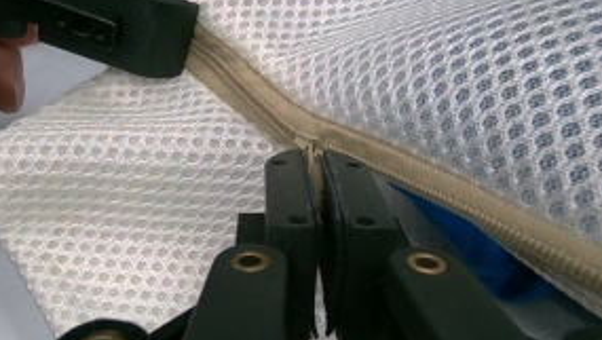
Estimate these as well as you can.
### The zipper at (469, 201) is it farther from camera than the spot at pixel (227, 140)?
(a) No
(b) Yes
a

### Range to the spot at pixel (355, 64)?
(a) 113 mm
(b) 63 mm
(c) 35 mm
a

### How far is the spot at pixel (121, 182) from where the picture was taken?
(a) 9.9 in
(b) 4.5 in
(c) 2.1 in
b

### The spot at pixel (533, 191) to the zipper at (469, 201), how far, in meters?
0.013 m.

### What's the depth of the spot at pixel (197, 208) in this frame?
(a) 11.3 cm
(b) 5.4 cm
a

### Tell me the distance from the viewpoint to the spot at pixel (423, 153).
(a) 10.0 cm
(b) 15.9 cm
a

